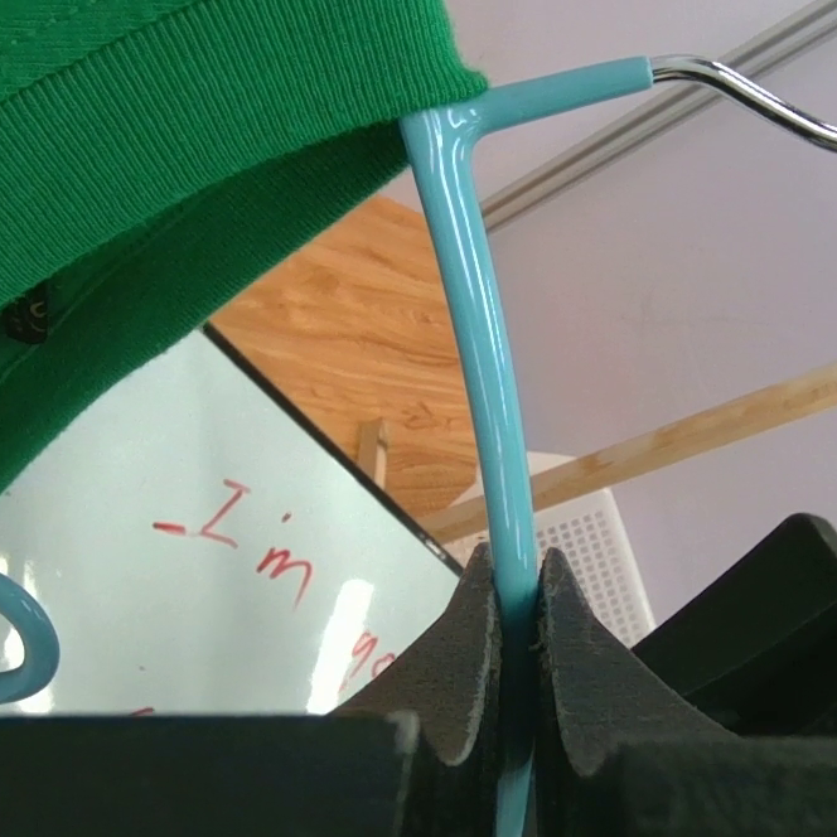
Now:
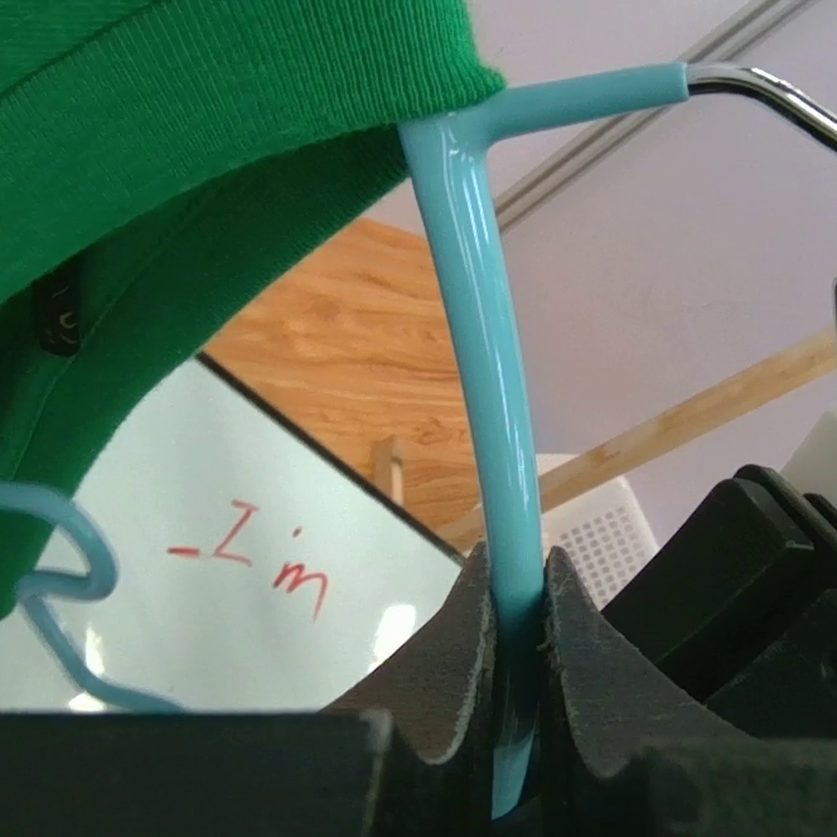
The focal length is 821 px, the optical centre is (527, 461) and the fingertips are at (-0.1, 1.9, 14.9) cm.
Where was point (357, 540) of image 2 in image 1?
[343, 527]
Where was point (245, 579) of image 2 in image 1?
[229, 561]
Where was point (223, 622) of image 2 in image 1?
[203, 605]
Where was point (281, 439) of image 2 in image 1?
[273, 414]
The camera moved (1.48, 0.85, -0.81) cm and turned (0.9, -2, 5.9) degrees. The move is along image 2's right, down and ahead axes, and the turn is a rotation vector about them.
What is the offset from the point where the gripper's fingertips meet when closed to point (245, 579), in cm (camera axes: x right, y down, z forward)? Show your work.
Match in image 1: (229, 561)
Lens distortion: small
Corrected for the turn = (229, 561) rotated by (-0.9, 2, -5.9) degrees = (273, 601)
Disparity in x = 273 - 245 = 28 px
Pixels from centre = 273 - 527 = -254 px
Depth = (focal length · move right - pixels from centre · move ahead) / disparity = (821 · 1.48 - (-254) · (-0.81)) / 28 = (1215.08 - 205.74) / 28 = 1009.34 / 28 = 36.0 cm
Right of the camera = (x - centre x) · depth / focal length = (245 - 527) · 36.0 / 821 = -12.4 cm
Down from the camera = (y - centre y) · depth / focal length = (579 - 461) · 36.0 / 821 = 5.2 cm
Offset = (right, down, depth) - fingertips = (-12.4, 5.2, 36.0) - (-0.1, 1.9, 14.9) = (-12.3, 3.3, 21.1) cm
If I closed now, would that point be between the fingertips? no
